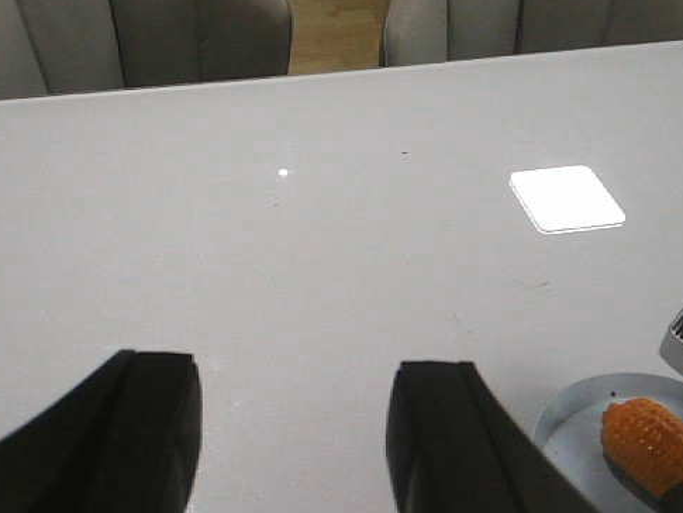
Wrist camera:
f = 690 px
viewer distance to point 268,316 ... 575 millimeters
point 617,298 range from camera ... 607 millimeters
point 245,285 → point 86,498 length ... 520 millimeters
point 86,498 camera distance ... 81 millimeters
